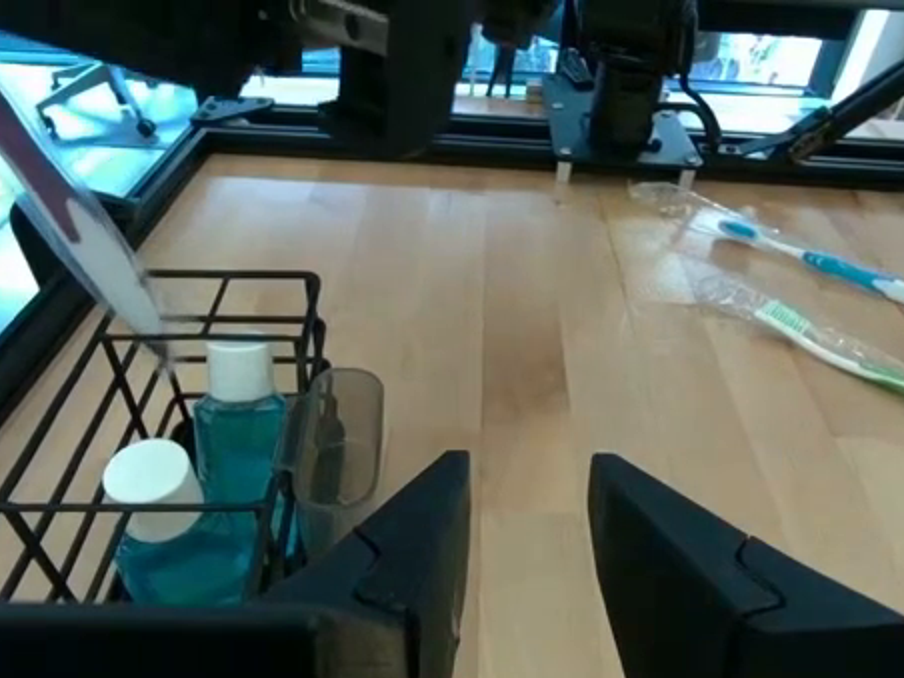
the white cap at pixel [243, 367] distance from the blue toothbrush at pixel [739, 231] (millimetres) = 402
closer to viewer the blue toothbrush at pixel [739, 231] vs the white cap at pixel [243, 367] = white cap
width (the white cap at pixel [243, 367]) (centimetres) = 2.2
